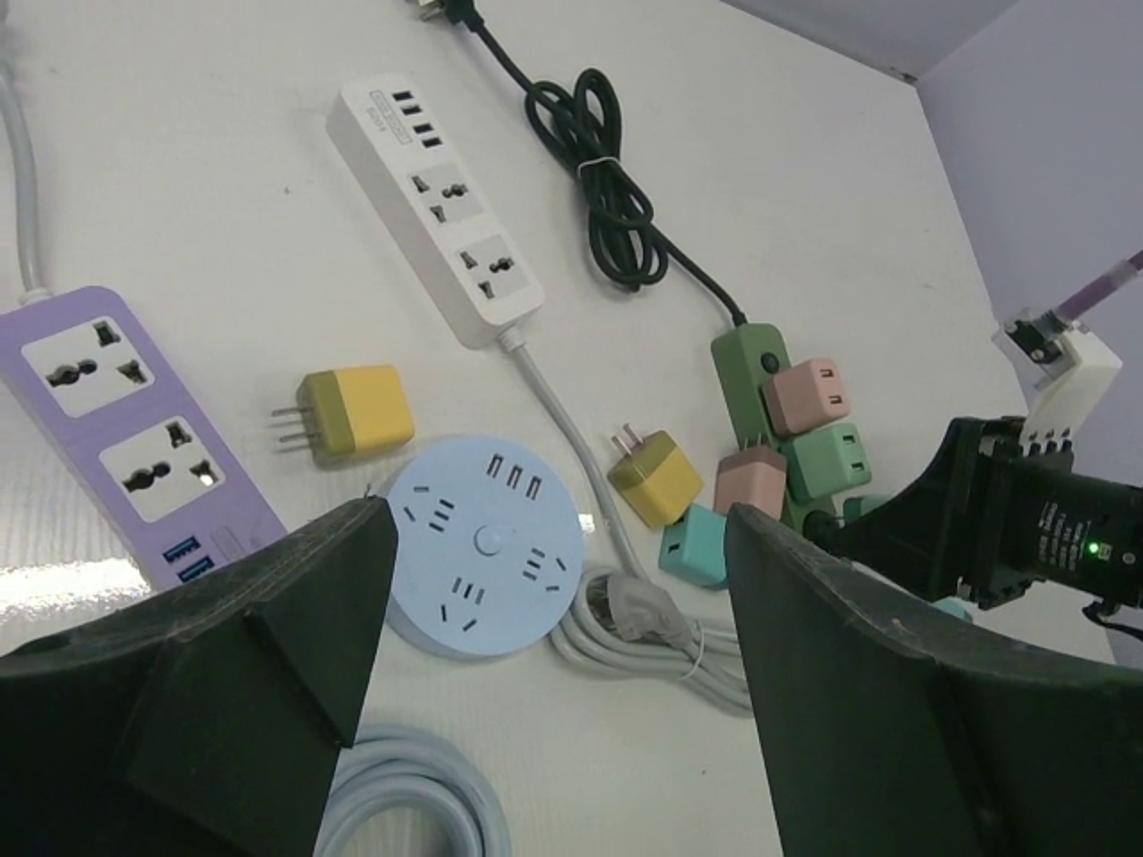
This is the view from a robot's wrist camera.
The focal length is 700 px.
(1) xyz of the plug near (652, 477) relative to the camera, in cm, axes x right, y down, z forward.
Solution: (4.3, 2.5, 40.7)
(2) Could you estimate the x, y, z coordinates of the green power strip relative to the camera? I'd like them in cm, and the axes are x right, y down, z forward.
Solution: (12.0, -5.7, 48.4)
